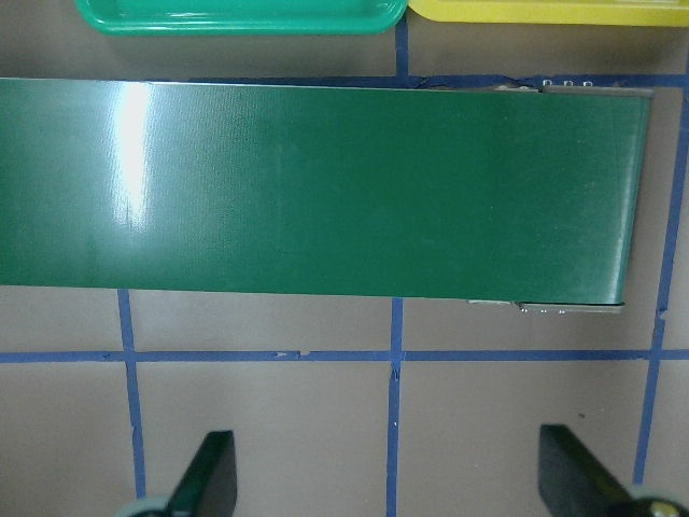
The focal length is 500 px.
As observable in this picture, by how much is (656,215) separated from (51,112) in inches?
19.19

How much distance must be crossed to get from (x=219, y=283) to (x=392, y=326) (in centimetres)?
16.4

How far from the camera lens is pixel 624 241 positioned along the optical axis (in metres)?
0.369

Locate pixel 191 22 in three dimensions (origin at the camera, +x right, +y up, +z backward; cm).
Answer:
(-11.6, 17.7, -37.3)

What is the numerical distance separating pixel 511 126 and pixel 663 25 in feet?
0.485

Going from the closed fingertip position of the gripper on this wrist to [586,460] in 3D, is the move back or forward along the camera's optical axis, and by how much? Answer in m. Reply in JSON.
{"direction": "back", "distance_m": 0.038}

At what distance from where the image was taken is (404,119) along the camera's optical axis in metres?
0.350

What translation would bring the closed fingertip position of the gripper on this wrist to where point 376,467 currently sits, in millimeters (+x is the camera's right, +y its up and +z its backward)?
(17, -145, -325)

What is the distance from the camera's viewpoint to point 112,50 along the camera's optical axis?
40.6 centimetres

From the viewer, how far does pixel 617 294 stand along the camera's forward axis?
37.3 centimetres

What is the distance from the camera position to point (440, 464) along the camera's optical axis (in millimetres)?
484

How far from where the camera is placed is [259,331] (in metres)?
0.457

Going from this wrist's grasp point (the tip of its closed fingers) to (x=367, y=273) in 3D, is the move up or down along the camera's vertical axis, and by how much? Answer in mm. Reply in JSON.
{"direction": "up", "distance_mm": 47}

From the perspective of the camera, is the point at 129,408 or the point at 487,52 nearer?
the point at 487,52

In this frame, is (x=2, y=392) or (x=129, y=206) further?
(x=2, y=392)

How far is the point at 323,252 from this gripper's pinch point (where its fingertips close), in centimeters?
22.1

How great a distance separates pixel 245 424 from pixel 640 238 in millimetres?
395

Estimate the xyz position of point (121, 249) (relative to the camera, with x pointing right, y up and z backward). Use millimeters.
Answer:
(-167, 7, -370)

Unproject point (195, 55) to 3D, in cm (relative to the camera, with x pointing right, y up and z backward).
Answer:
(-12.3, 16.5, -40.6)

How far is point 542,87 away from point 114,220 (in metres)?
0.319

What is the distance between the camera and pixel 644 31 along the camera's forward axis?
399 mm

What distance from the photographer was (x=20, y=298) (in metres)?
0.452

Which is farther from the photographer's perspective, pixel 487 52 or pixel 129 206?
pixel 487 52

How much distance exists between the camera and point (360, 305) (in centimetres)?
45.1

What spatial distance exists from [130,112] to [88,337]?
22.2 centimetres

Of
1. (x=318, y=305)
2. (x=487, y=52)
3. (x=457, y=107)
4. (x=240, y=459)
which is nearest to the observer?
(x=457, y=107)

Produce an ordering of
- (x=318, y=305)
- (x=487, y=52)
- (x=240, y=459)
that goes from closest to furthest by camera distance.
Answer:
(x=487, y=52) → (x=318, y=305) → (x=240, y=459)
